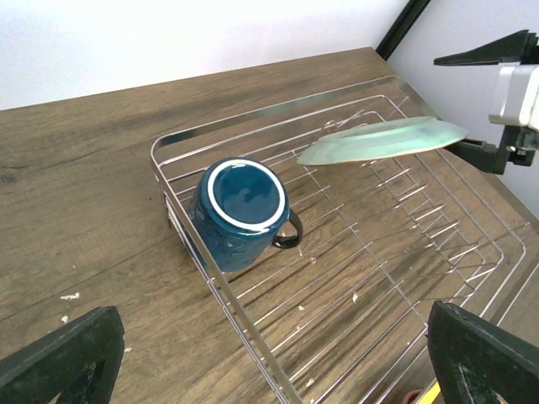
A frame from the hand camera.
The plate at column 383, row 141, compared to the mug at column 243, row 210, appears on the right side in the image.
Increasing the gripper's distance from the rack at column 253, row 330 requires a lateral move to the right.
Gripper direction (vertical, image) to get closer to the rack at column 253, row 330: down.
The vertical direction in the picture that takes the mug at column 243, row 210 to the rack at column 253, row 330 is down.
